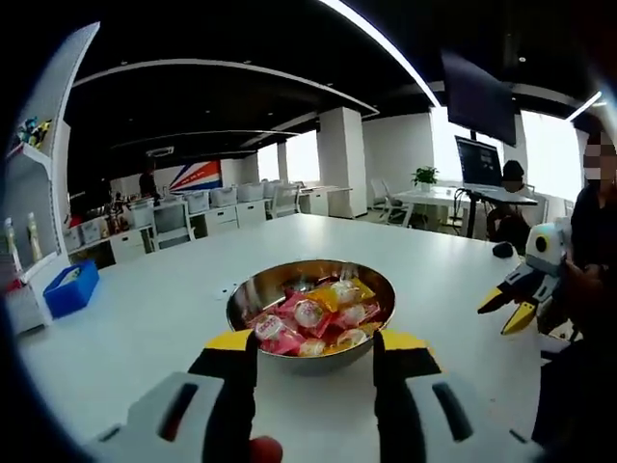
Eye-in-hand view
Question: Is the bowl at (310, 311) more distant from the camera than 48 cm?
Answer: No

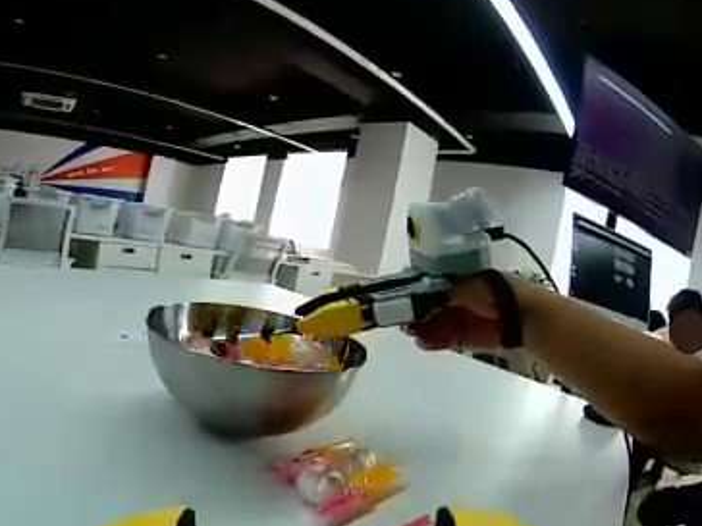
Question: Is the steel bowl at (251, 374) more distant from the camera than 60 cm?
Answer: No

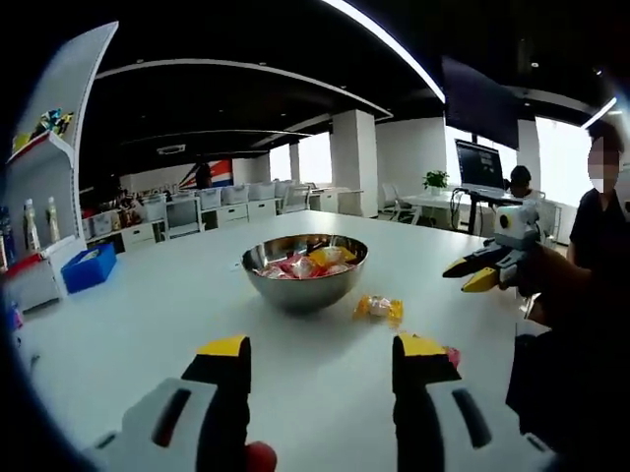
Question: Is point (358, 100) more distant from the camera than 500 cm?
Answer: No

